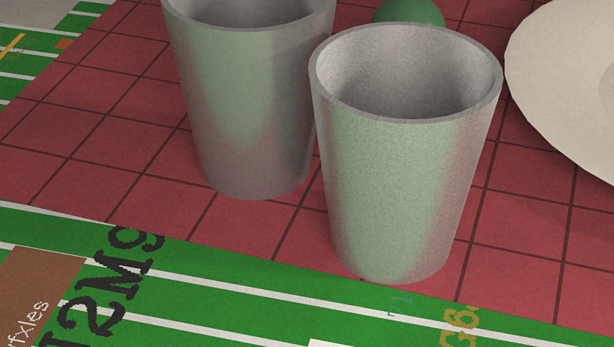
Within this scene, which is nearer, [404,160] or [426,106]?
[404,160]

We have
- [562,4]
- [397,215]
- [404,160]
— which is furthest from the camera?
[562,4]

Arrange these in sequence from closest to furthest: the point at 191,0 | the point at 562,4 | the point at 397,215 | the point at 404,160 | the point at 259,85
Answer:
the point at 404,160 → the point at 397,215 → the point at 259,85 → the point at 191,0 → the point at 562,4

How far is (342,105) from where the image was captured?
0.322m

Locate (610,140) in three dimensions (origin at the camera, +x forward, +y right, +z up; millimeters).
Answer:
(444, 149, 16)

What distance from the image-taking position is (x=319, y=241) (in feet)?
1.307

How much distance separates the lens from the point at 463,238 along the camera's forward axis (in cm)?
40.0

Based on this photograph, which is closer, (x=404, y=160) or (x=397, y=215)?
(x=404, y=160)

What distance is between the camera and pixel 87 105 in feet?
1.581

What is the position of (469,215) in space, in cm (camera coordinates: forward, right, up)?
(41.3, 7.4, -1.9)

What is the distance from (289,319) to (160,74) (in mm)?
199

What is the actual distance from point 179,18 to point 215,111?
0.148 ft

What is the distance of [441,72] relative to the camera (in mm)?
373

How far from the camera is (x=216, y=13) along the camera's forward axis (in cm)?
41.9

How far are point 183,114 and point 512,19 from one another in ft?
0.719

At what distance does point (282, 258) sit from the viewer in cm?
39.0

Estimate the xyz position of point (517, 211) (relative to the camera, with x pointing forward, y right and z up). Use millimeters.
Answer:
(415, 97, -17)

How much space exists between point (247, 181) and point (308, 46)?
0.245 feet

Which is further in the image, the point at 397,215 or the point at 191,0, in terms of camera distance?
the point at 191,0

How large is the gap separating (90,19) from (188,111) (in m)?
0.184

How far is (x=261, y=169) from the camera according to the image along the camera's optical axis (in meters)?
0.406

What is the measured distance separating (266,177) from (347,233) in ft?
0.198

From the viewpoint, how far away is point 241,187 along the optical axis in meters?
0.415
